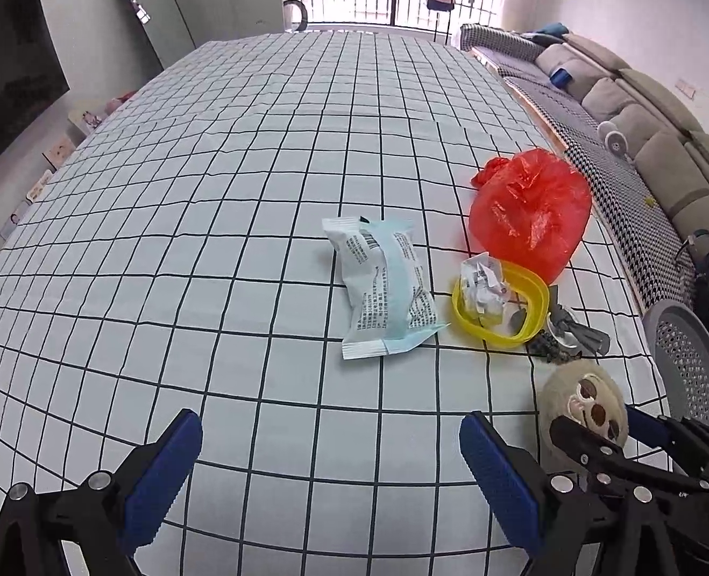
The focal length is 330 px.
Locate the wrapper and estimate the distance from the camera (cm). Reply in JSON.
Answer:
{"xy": [385, 284], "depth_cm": 21.0}

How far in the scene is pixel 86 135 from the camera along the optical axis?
1.00 meters

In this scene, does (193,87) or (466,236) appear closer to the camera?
(466,236)

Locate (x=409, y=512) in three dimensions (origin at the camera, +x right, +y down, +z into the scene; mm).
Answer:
(35, 133, 163)

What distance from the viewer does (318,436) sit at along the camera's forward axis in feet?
0.62

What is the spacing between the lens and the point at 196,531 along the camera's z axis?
0.473 ft

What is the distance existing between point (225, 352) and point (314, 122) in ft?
1.06

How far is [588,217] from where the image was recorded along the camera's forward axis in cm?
23.1

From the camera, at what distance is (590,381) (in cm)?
16.1

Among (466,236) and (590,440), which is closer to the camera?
(590,440)

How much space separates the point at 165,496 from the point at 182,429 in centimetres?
2.4

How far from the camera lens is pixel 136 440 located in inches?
6.76

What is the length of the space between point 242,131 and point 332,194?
18.6 centimetres

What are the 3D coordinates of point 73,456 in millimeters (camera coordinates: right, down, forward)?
(-211, 121, 155)

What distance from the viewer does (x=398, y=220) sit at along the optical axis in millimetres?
295

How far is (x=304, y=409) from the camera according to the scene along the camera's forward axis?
0.20 metres

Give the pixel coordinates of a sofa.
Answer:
(654,122)

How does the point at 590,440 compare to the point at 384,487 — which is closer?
the point at 590,440

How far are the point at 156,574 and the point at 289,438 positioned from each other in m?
0.14
